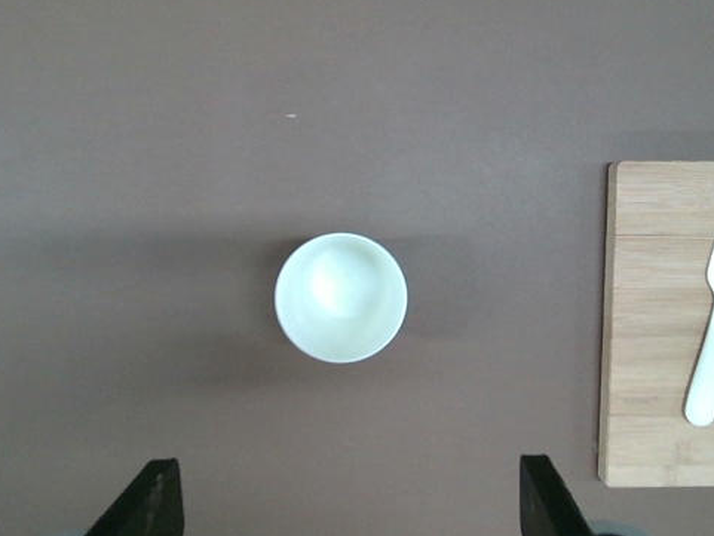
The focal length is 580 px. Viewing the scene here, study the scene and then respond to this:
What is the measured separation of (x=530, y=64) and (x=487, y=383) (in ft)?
0.763

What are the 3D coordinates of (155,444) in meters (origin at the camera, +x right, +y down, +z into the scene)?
(-0.147, 0.129, 0.430)

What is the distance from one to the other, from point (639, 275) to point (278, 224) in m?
0.259

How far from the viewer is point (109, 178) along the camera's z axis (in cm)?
41.3

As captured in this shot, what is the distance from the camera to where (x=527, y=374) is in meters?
0.419

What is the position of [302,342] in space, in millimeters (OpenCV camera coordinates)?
(-32, 44, 345)

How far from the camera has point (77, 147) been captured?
16.20 inches

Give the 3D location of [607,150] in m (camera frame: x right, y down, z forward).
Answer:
(0.181, -0.085, 0.403)

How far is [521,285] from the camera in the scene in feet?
1.356

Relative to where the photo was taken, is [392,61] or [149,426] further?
[149,426]

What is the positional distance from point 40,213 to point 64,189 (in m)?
0.024

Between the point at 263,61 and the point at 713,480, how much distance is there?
446 mm

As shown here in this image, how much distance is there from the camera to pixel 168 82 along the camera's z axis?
0.406 meters

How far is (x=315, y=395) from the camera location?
1.391ft

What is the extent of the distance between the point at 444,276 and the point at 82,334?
26.4 cm

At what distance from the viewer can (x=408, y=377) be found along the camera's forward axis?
42.2 cm

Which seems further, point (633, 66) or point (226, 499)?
point (226, 499)

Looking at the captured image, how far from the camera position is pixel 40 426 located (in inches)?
16.93

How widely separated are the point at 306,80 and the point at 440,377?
9.20 inches

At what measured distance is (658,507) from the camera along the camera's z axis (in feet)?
1.395

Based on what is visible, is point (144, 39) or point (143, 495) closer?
point (143, 495)
